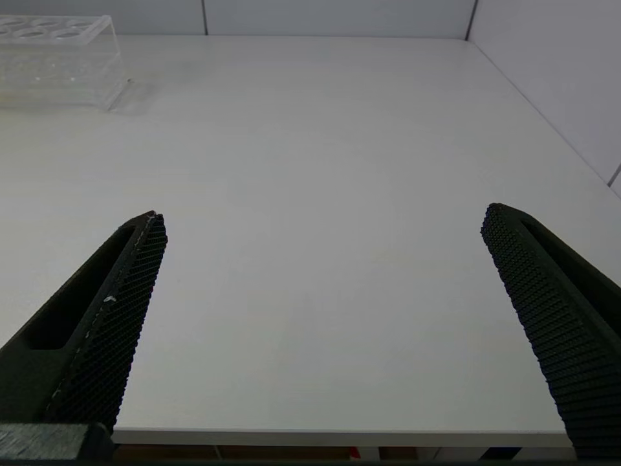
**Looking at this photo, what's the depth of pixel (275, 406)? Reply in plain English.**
It's 0.230 metres away.

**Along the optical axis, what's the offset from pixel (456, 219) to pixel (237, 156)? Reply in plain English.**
Looks like 0.062 metres.

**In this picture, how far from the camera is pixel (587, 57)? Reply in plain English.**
Estimated at 0.409 metres.

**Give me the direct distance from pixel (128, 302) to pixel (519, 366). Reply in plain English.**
approx 0.238 metres

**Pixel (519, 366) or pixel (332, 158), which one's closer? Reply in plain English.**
Pixel (519, 366) is closer to the camera.

